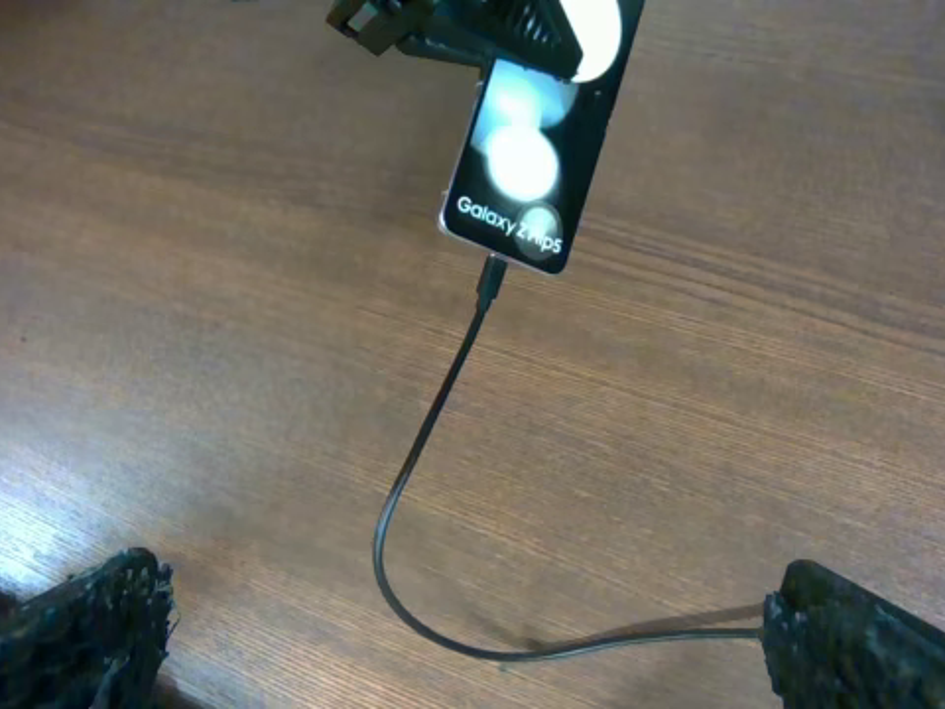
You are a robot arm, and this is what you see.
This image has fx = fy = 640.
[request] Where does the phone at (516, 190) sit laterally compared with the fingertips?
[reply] 1.8 centimeters to the right
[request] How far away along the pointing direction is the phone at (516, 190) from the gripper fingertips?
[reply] 23.8 centimeters
